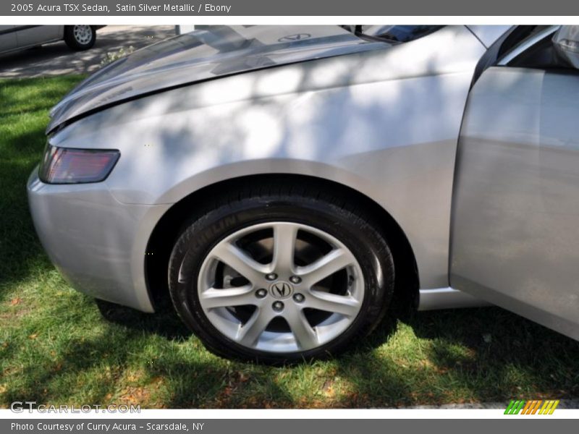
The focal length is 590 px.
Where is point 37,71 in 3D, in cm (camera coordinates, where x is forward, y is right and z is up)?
(795, -336, 195)

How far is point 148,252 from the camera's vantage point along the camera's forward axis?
2.31m

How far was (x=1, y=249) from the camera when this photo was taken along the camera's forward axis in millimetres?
3404

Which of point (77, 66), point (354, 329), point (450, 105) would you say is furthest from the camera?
point (77, 66)

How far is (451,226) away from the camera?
7.03 feet

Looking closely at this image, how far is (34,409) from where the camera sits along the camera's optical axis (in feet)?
7.75

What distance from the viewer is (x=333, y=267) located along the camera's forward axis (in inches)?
90.1

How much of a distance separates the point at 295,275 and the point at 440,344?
2.54ft

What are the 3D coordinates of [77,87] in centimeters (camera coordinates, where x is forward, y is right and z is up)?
(288, -102, 63)

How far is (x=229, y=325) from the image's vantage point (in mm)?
2445

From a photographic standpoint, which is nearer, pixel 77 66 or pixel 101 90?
pixel 101 90

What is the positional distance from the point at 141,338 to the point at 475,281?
4.84ft

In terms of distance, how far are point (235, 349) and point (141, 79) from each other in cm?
117

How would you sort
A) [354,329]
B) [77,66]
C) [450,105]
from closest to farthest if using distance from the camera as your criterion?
[450,105], [354,329], [77,66]

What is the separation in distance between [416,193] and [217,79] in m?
0.85

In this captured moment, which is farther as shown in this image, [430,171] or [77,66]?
[77,66]

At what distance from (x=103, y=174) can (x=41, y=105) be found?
14.2 ft

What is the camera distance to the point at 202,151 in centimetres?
212

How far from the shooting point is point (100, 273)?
2.34 meters

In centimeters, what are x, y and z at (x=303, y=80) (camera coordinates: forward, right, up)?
(214, 5, 49)

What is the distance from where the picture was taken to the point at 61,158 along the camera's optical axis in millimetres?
2316

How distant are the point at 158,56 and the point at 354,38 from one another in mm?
974
